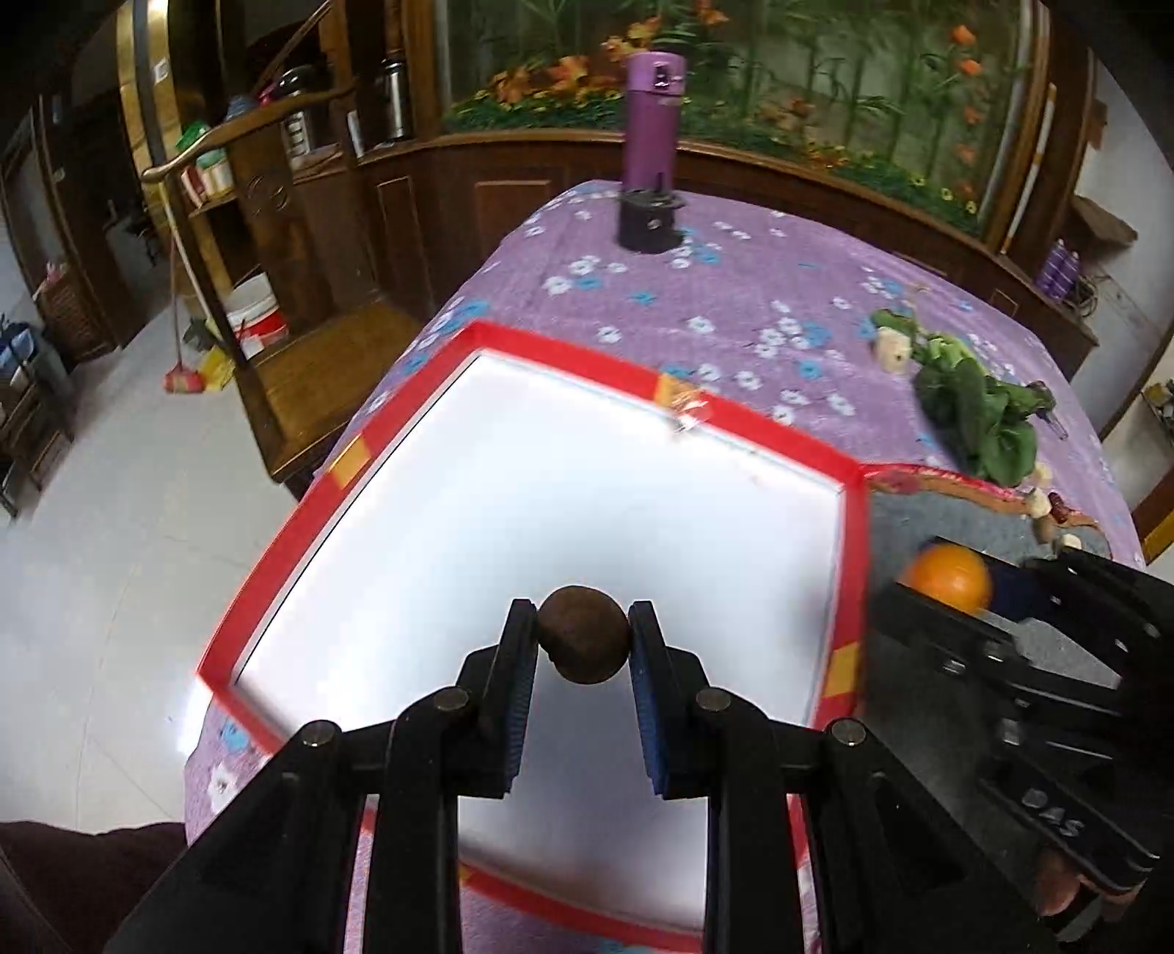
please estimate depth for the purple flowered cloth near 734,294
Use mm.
around 378 mm

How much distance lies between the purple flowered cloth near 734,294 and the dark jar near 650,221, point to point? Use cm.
around 11.4 cm

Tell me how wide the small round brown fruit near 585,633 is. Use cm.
around 2.3 cm

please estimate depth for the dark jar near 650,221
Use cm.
around 38.8 cm

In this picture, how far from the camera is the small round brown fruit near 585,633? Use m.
around 0.110 m

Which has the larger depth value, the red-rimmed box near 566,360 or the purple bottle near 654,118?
the purple bottle

